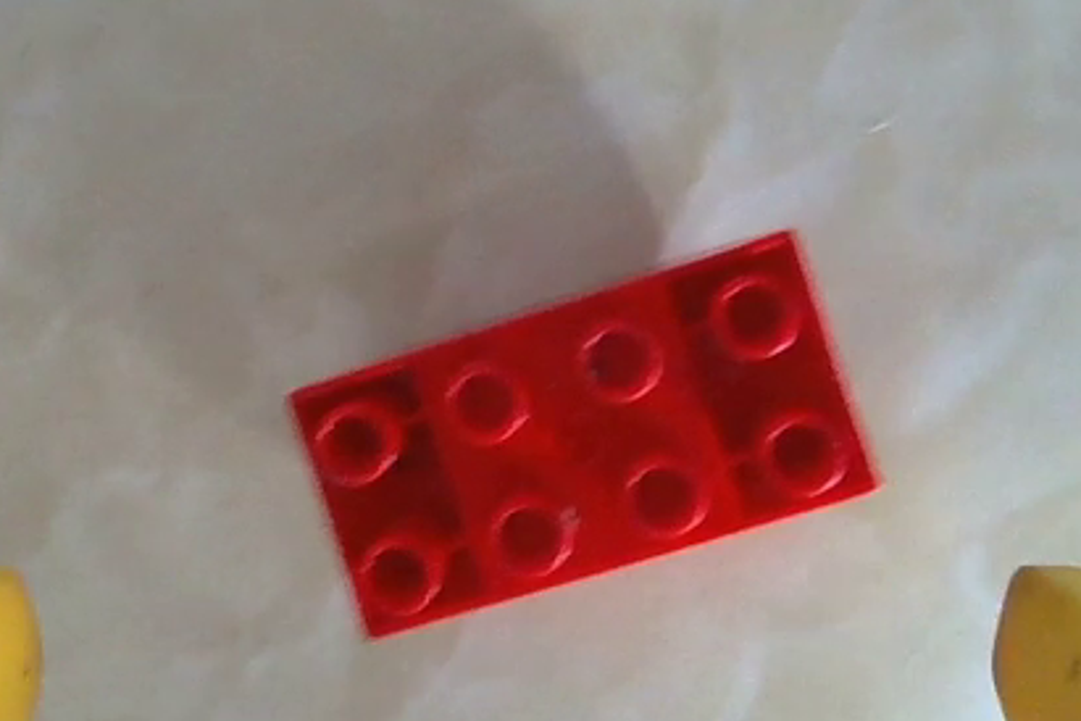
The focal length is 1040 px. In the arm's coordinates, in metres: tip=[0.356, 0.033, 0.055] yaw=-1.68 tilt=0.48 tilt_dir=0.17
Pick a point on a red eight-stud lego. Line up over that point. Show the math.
Red eight-stud lego: pixel (585, 435)
Where the gripper would land: (548, 542)
Error right in the picture ≈ 0.004 m
Error up in the picture ≈ 0.011 m
Picture right, in the arm's axes = (cos(yaw), sin(yaw)) = (cos(-1.68), sin(-1.68)) = (-0.109, -0.994)
Picture up, in the arm's axes = (-sin(yaw), cos(yaw)) = (0.994, -0.109)
Move = error right · picture right + error up · picture up = 0.004 · (-0.109, -0.994) + 0.011 · (0.994, -0.109) = (0.010, -0.005) m
New position = tip + move = (0.356, 0.033) + (0.010, -0.005) = (0.366, 0.028) m
Length of the move = √(0.010² + (-0.005)²) = 0.011 m
Lined up before moving (within 0.02 m)? 0.011 < 0.02, so yes
